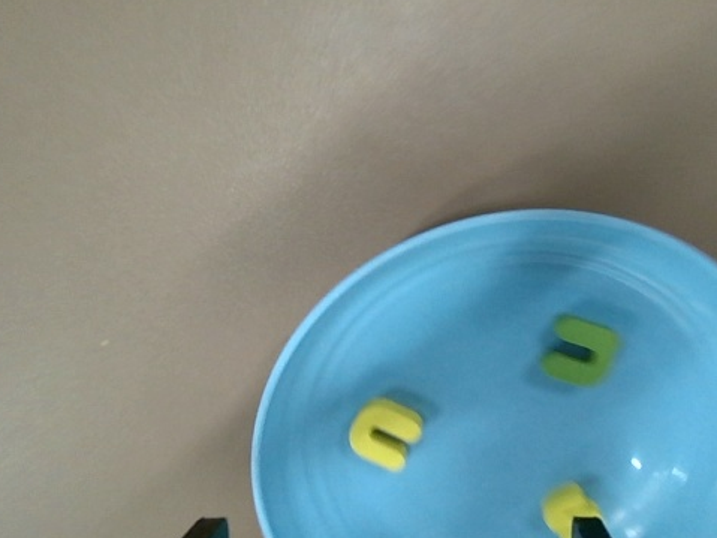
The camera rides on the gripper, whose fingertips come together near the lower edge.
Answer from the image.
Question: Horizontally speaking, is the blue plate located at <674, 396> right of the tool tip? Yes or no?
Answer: Yes.

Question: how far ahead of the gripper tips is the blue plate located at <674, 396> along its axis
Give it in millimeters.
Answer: 53 mm.

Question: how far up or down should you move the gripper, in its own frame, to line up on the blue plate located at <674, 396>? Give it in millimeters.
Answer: 26 mm up.

